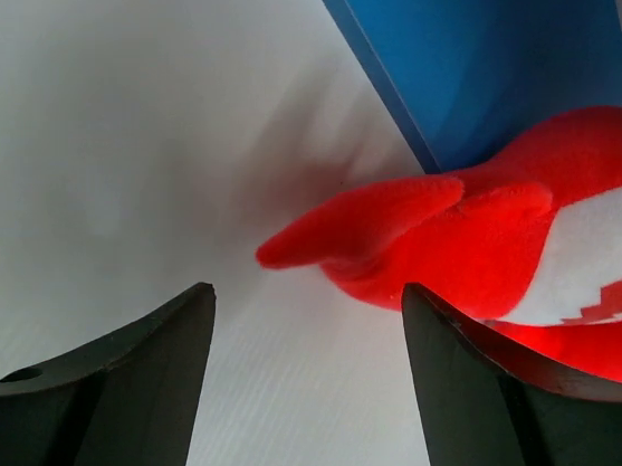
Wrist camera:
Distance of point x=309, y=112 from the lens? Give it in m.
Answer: 0.18 metres
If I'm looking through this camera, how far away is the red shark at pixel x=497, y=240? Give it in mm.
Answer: 167 millimetres
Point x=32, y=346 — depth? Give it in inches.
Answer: 5 inches
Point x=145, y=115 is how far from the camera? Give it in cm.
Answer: 15 centimetres
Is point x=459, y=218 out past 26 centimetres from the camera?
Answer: nope
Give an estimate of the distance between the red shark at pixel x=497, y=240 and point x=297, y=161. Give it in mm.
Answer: 86 millimetres
